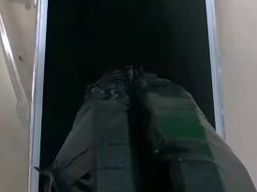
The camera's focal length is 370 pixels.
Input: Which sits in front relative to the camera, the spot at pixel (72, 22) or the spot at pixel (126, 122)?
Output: spot at pixel (126, 122)
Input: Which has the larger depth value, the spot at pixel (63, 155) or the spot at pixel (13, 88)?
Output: spot at pixel (13, 88)
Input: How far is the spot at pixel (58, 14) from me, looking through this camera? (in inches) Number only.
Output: 4.8
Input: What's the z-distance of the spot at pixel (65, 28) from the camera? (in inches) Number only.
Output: 4.8
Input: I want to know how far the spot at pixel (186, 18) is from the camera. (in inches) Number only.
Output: 5.2
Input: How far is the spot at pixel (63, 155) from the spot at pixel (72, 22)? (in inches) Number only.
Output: 2.6
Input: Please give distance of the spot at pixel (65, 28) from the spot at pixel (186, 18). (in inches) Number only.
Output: 1.7
